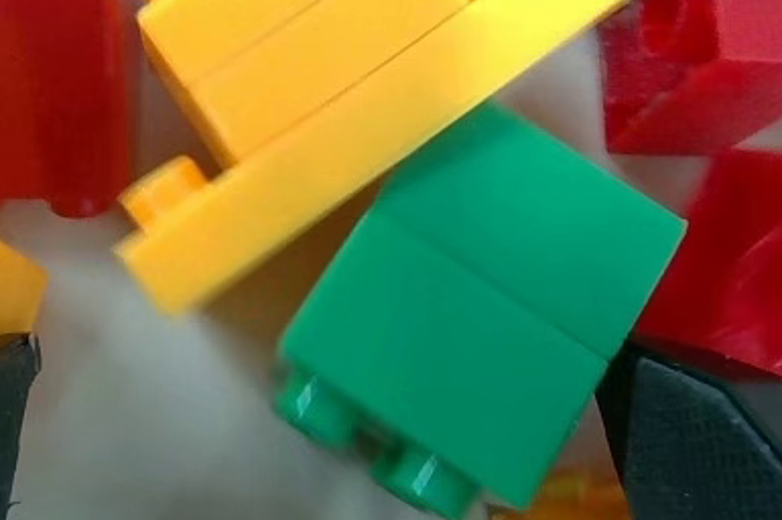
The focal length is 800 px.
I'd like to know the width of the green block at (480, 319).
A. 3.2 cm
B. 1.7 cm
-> A
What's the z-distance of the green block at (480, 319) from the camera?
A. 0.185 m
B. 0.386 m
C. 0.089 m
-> C
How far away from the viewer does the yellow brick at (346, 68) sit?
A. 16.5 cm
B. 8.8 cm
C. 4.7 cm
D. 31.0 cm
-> B
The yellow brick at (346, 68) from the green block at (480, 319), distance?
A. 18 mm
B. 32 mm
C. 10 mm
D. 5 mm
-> B
